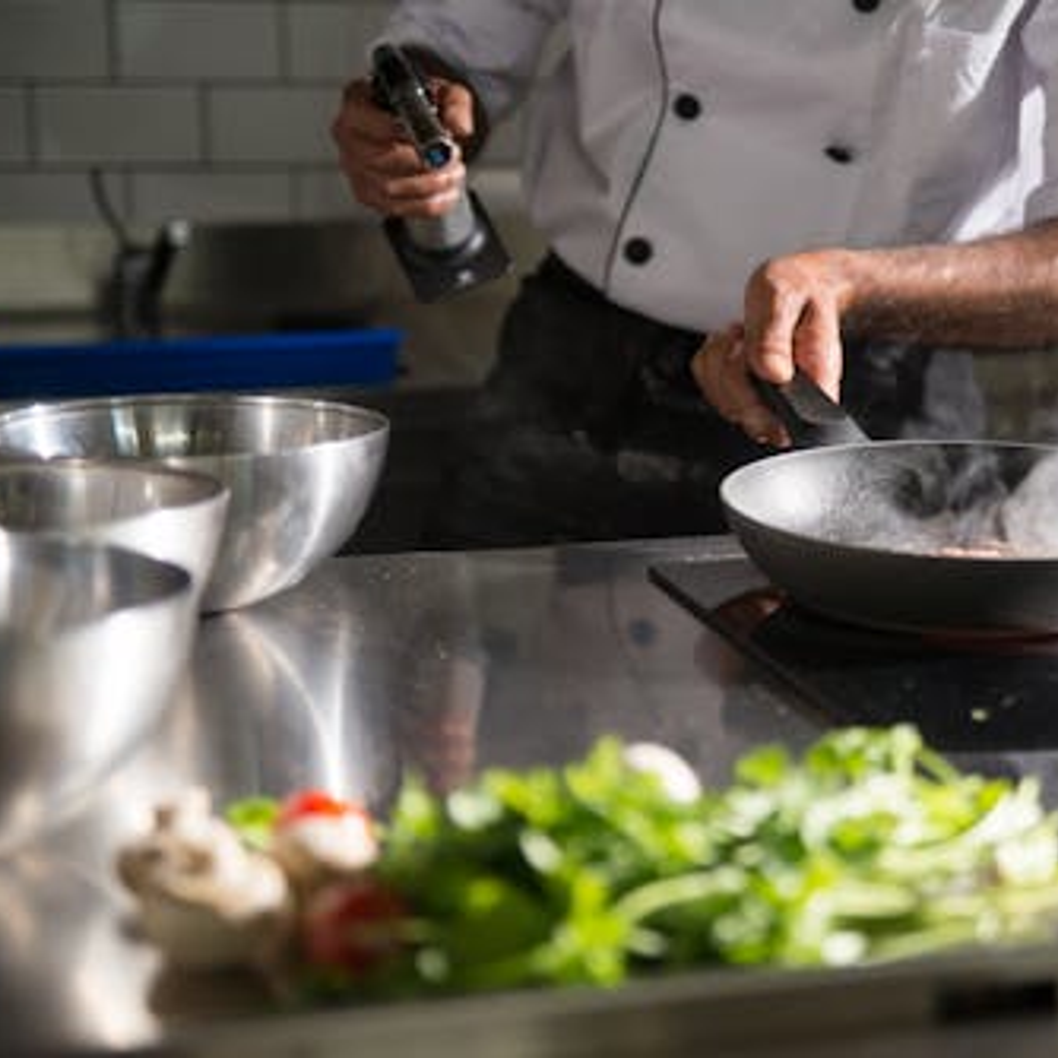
1. Looking at the black pepper grinder @ 454,229, how wide is it?
A) 0.06 m B) 0.03 m
A
2. How broad is the white mushroom @ 204,888?
A) 0.06 m B) 0.09 m
A
3. What's the depth to the white mushroom @ 204,888?
A) 3.11 m B) 6.23 m C) 0.78 m D) 1.55 m
D
4. i need the depth for the stainless steel frying pan @ 920,543
A) 2.10 m B) 4.28 m
A
5. Could you check which is nearer to the camera, the black pepper grinder @ 454,229 or the stainless steel mixing bowl @ 235,448?
A) the stainless steel mixing bowl B) the black pepper grinder
A
